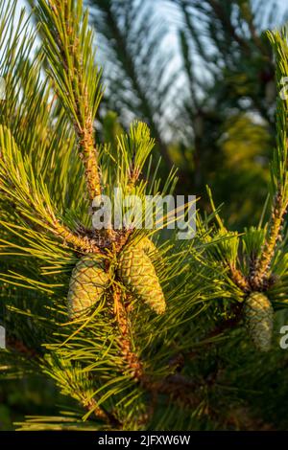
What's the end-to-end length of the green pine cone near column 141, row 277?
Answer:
65 mm
